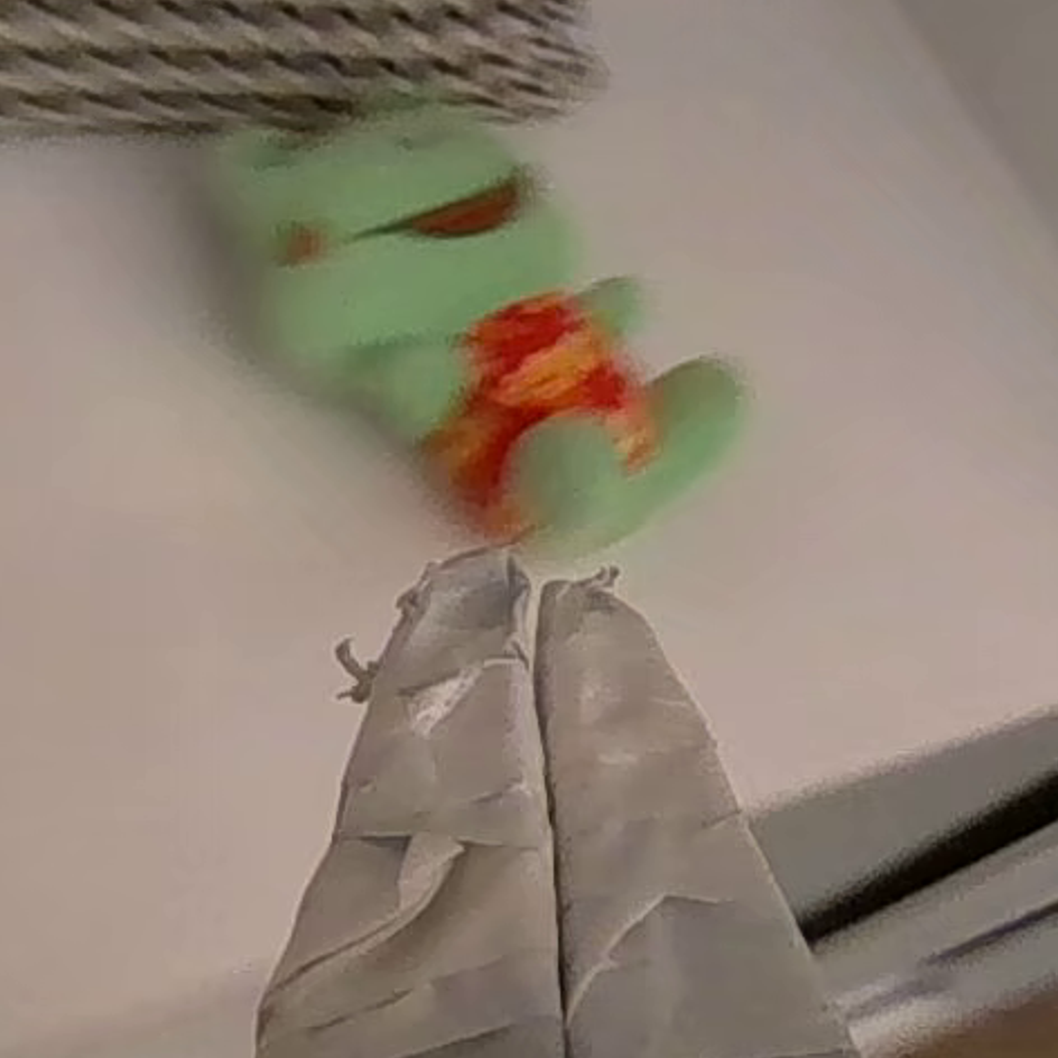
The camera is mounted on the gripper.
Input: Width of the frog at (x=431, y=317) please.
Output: 9.8 centimeters
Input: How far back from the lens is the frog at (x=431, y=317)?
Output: 47.2 centimeters
